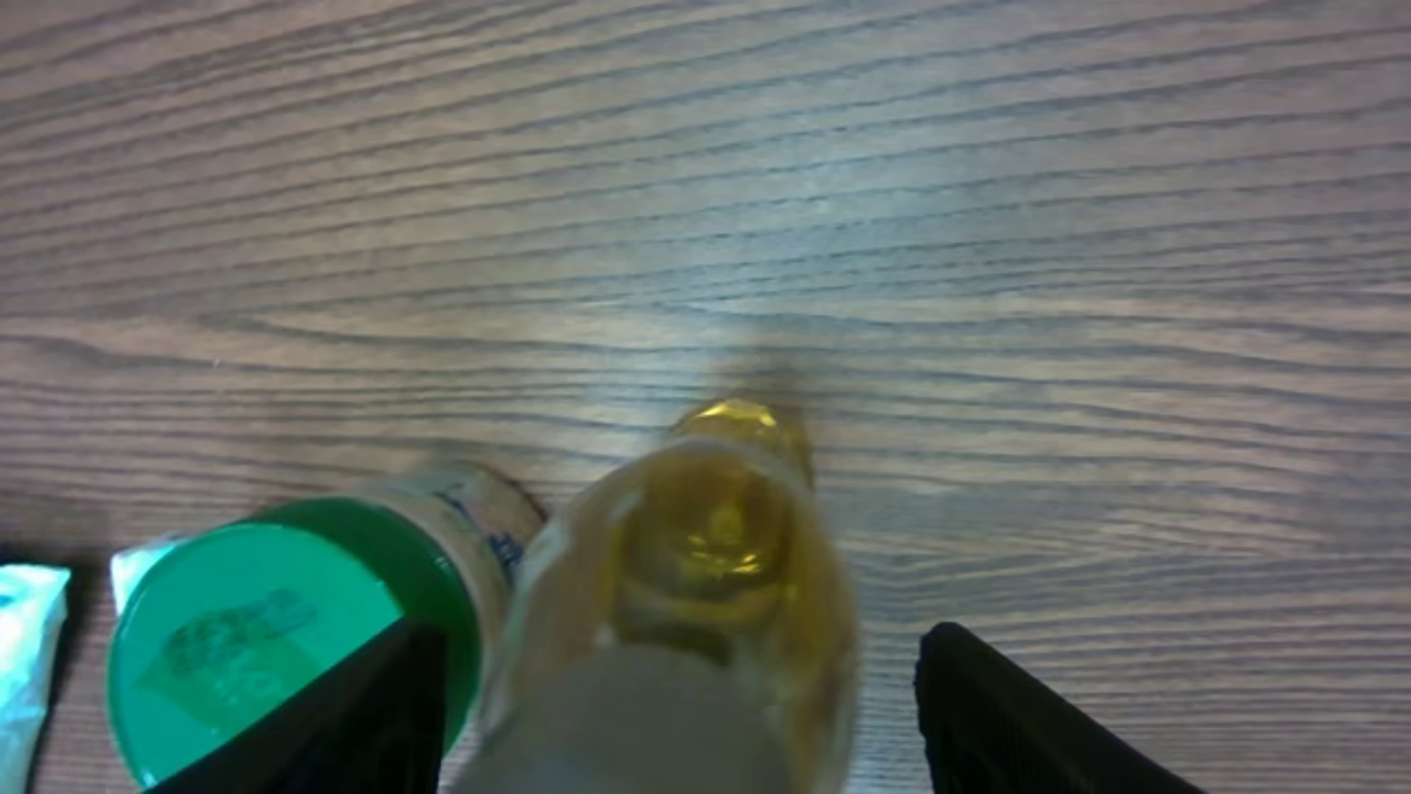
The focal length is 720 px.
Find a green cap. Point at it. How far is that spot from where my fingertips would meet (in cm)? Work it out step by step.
Where the fingertips would meet: pixel (697, 656), depth ≈ 9.5 cm
Green cap: pixel (276, 592), depth ≈ 13.4 cm
Ahead = object depth − fingertip depth = 13.4 − 9.5 = 3.9 cm
Right of the fingertips ≈ -8.0 cm
Down from the fingertips ≈ 0.3 cm
Distance = √(ahead² + right² + down²) = √(3.9² + (-8.0)² + 0.3²) = 8.9 cm
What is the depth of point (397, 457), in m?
0.217
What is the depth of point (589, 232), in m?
0.208
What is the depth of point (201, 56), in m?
0.218
